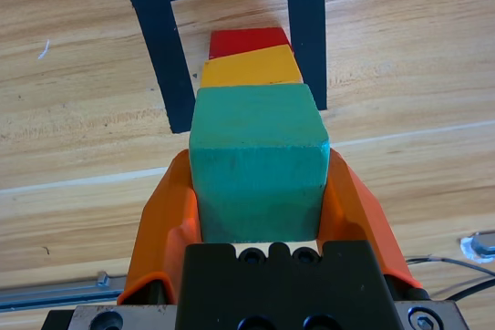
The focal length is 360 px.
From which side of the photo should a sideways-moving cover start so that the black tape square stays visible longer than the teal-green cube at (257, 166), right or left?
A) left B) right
B

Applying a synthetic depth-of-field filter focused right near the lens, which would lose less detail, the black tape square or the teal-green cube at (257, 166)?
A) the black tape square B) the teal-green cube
B

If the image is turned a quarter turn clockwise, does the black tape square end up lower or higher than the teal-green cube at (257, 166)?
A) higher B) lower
A

